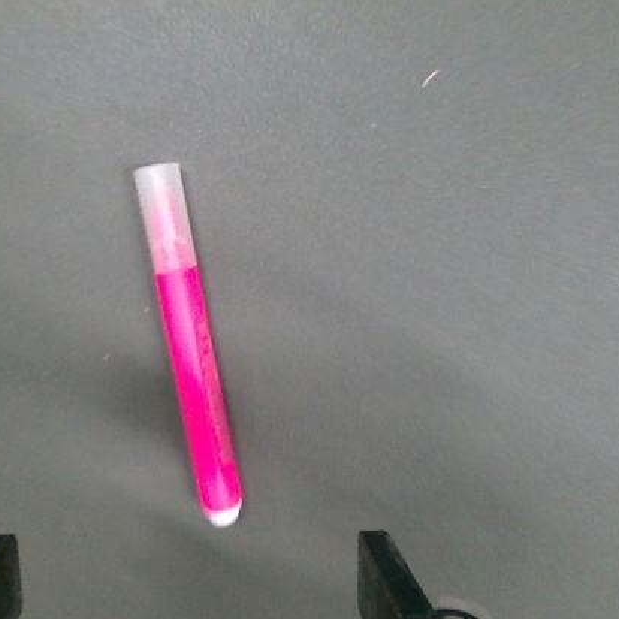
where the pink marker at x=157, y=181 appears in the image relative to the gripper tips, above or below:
above
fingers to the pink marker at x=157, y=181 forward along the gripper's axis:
4 centimeters
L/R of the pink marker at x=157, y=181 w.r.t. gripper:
left
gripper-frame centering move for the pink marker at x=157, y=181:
left by 1 centimeter, then up by 12 centimeters
